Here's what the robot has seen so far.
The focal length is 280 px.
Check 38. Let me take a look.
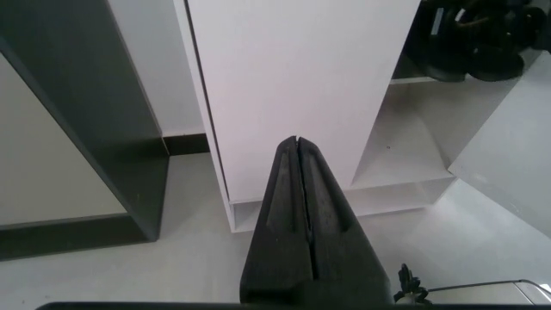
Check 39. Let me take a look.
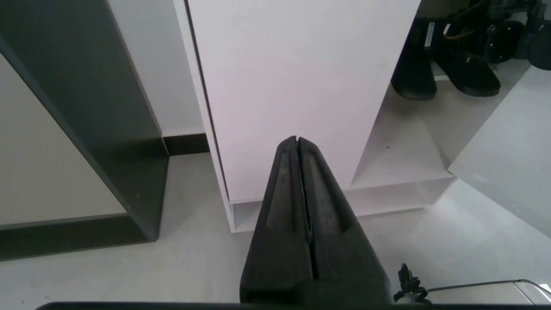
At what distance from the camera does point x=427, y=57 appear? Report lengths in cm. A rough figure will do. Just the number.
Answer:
46
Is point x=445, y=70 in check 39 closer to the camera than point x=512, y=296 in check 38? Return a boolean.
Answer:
True
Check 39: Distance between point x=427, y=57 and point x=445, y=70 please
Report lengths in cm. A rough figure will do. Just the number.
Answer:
4
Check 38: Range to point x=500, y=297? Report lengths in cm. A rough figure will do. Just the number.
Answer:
54
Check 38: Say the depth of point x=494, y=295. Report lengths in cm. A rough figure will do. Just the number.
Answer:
54
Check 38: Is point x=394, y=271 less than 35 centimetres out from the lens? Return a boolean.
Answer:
False
